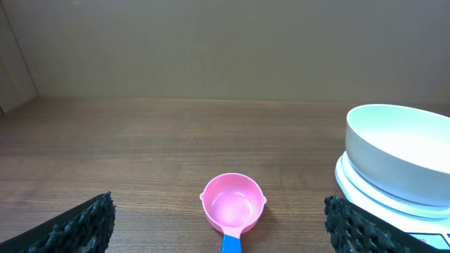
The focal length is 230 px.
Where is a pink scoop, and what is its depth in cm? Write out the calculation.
Location: (233, 199)
Edges: (222, 174), (246, 231)
Size in pixels = sqrt((246 - 222)^2 + (231 - 174)^2) = 62 px
Physical size ≈ 7.8 cm
Depth = focal length * physical size / size in pixels = 230 * 7.8 / 62 = 28.9 cm
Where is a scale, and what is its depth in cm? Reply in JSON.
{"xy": [420, 220], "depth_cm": 26.3}
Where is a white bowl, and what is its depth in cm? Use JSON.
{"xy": [397, 136], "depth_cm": 35.3}
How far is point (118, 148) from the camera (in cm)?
41.4
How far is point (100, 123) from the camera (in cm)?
49.3
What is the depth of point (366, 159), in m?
0.27
